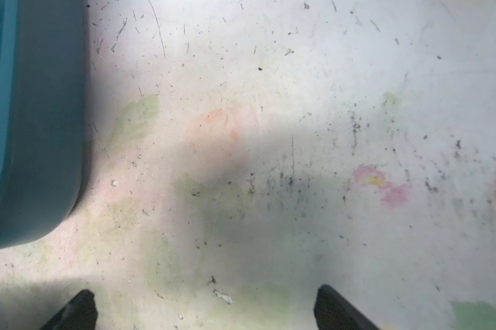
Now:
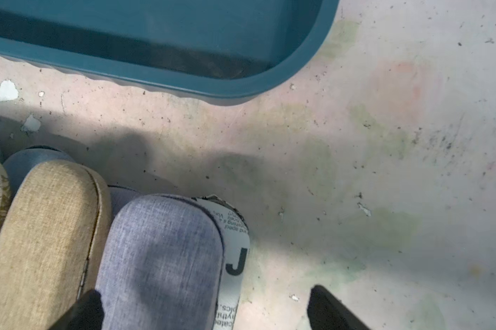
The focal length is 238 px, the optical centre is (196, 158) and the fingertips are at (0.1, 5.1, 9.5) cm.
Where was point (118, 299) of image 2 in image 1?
out of view
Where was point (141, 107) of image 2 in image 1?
out of view
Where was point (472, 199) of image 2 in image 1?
[344, 235]
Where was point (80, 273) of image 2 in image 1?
out of view
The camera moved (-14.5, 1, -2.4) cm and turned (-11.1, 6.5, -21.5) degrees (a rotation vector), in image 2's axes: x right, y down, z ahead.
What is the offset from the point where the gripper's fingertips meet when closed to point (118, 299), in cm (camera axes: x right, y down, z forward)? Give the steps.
Match in image 1: out of view, so can't triangulate
Depth ~ 11.2 cm
Right of the camera ~ -3.7 cm
Down from the camera ~ 6.2 cm
From the fingertips = (right, down, depth) - fingertips = (-3.7, 6.2, 11.2) - (0.1, 5.1, 9.5) = (-3.8, 1.1, 1.7) cm
Between the fingers? maybe
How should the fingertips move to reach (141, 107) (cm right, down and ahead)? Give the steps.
Match in image 1: out of view, so can't triangulate
Depth ~ 19.1 cm
Right of the camera ~ -4.4 cm
Down from the camera ~ -3.9 cm
From the fingertips = (right, down, depth) - fingertips = (-4.4, -3.9, 19.1) - (0.1, 5.1, 9.5) = (-4.5, -9.0, 9.6) cm
Between the fingers? no
